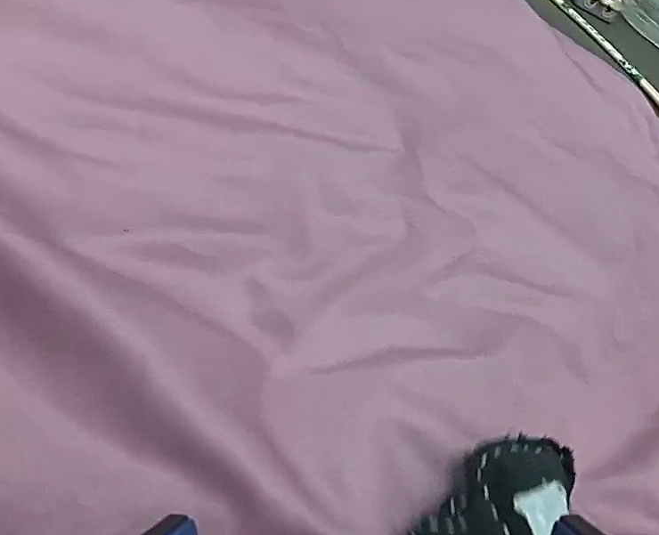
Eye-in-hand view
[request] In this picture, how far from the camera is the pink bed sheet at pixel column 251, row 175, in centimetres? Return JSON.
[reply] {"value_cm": 23.2}
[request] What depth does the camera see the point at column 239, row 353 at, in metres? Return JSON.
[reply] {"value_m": 0.192}
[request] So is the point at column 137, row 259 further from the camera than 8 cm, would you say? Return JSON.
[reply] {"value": true}
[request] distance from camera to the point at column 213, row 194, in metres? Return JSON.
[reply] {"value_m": 0.222}
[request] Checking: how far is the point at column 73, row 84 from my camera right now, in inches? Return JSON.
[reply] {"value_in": 9.0}
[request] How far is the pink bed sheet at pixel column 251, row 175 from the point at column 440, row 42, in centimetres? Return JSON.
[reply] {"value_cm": 14.6}
